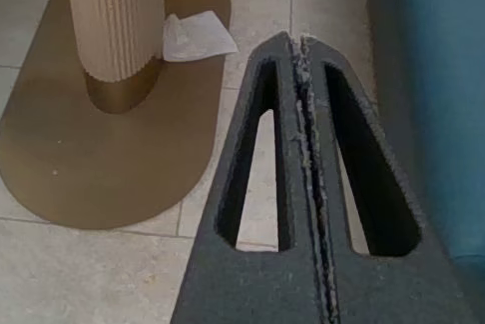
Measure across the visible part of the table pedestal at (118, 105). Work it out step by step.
Real span ≈ 37.6 cm
Opposite edges: (12, 94), (216, 117)
Span in pixels = √((216 - 12)² + (117 - 94)²) = 205 px
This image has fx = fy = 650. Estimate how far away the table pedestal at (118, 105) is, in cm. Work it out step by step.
Distance from the camera = focal length · real span / span in pixels = 650 · 37.6 / 205 = 119.2 cm
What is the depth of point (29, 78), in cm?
121.2
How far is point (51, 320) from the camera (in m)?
0.93
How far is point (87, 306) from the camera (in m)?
0.94
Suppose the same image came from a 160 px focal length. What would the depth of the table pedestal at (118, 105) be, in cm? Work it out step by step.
Distance from the camera = focal length · real span / span in pixels = 160 · 37.6 / 205 = 29.3 cm
